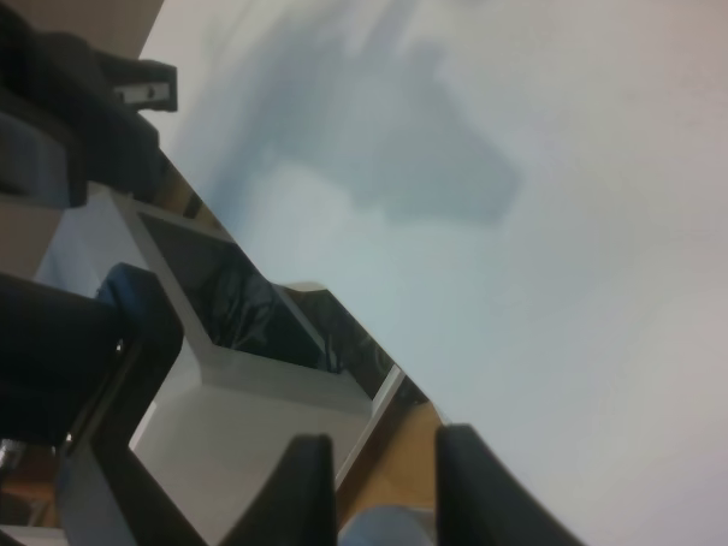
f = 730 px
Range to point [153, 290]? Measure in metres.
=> 0.563 m
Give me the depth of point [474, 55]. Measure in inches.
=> 13.3 in
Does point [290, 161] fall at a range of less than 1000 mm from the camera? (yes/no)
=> yes
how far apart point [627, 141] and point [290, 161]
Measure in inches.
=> 9.5 in
